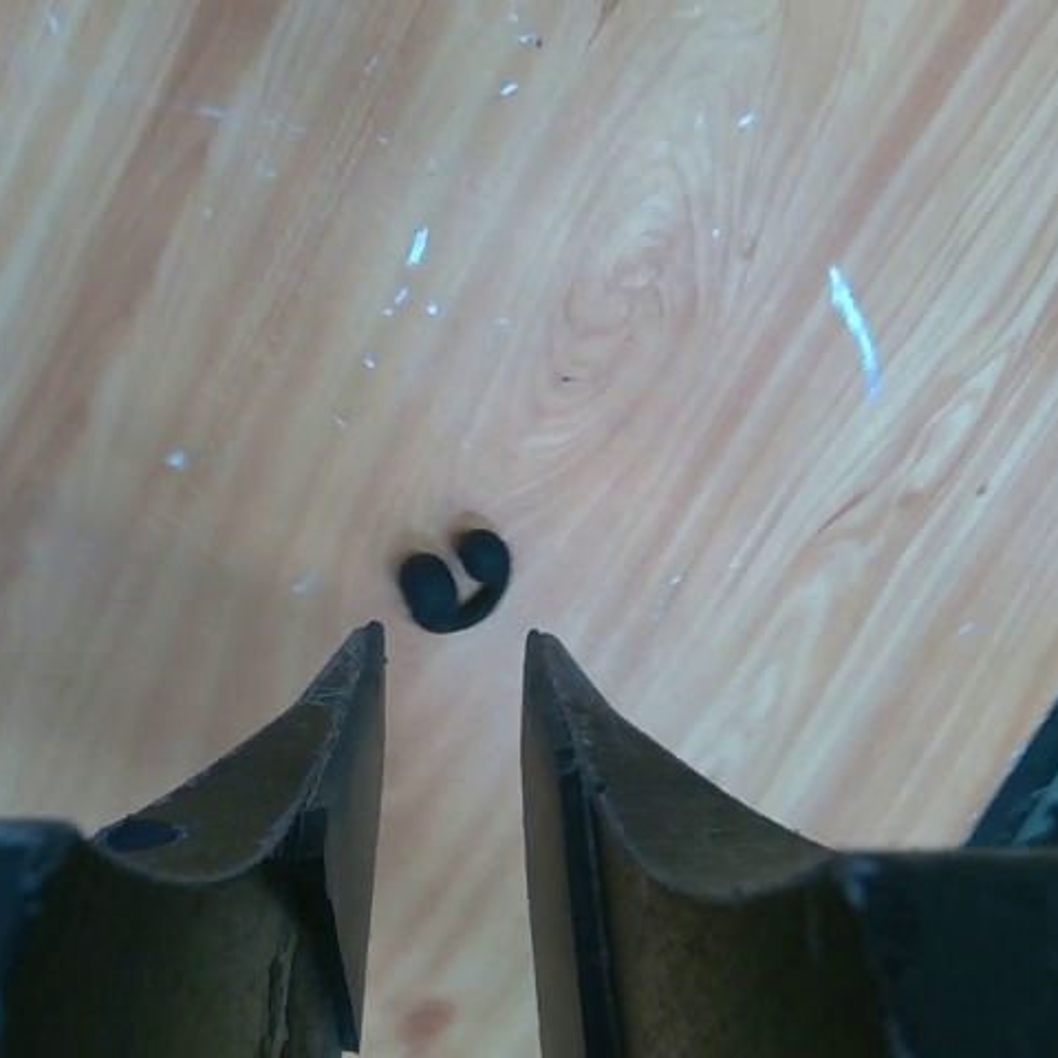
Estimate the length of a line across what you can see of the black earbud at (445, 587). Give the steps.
Physical size: about 2.6 cm
Edge pixels: (406, 604), (510, 562)
Size in the image = sqrt((510 - 406)^2 + (604 - 562)^2) = 112 px
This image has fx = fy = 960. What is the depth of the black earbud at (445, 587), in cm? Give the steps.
Distance = focal length * physical size / size in the image = 960 * 2.6 / 112 = 22.3 cm
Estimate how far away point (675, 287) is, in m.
0.218
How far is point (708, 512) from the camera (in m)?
0.233
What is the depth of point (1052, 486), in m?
0.246
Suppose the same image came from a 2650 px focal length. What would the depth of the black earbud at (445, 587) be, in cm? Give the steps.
Distance = focal length * physical size / size in the image = 2650 * 2.6 / 112 = 61.5 cm
